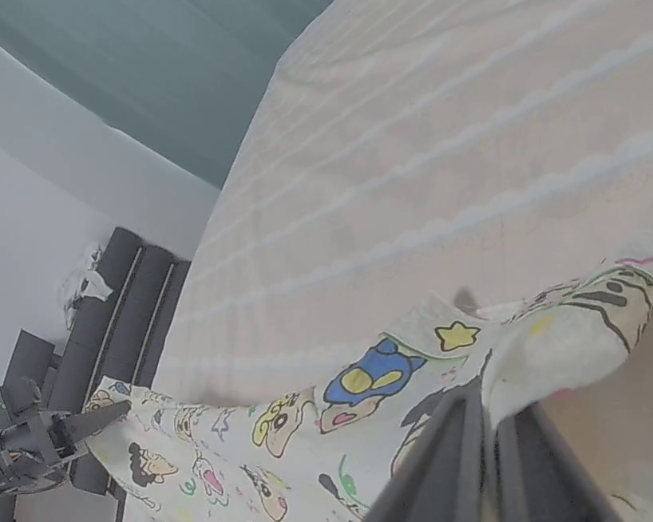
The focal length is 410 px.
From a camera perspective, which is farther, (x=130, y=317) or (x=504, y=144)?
(x=130, y=317)

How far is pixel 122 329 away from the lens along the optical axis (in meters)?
2.03

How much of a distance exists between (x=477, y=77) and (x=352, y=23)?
545 millimetres

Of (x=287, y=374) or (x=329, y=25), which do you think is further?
(x=329, y=25)

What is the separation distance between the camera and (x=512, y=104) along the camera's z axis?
257 millimetres

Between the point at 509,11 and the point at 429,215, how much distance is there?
0.701 feet

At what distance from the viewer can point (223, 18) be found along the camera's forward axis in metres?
1.53

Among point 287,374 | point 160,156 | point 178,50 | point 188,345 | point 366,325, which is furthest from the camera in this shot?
point 160,156

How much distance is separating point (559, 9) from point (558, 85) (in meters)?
0.09

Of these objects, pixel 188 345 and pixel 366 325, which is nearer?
pixel 366 325

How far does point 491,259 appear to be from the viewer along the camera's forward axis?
8.60 inches

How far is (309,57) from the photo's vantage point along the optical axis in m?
0.88

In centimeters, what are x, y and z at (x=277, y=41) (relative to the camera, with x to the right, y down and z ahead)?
(-24.3, -86.0, 158.0)

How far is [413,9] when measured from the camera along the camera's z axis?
0.51 m

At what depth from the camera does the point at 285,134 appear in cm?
70.5

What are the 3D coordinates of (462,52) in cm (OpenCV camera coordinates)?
(12.0, -19.6, 34.3)

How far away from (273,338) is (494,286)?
9.99 inches

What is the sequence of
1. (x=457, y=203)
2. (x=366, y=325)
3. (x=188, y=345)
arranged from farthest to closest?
1. (x=188, y=345)
2. (x=366, y=325)
3. (x=457, y=203)

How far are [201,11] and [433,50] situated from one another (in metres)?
1.49

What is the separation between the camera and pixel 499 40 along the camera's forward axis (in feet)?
0.99

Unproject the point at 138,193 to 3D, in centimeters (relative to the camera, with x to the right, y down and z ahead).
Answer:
(-101.6, -31.7, 224.3)

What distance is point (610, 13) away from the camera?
0.664ft

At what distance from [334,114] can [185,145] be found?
1928mm
